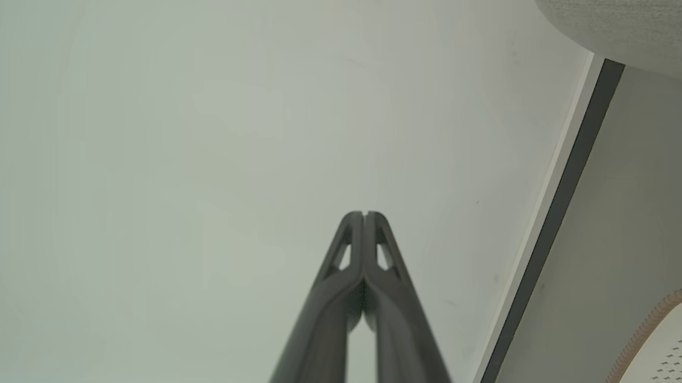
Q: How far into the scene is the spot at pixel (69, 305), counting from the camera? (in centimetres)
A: approximately 81.3 centimetres
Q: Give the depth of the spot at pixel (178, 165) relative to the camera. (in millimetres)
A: approximately 674 millimetres
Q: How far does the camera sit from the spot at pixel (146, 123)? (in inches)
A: approximately 25.1 inches
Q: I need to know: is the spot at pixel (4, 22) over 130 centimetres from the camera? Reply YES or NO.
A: NO
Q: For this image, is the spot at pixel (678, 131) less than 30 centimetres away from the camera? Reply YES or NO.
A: NO
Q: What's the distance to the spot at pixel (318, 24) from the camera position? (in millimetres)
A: approximately 565 millimetres
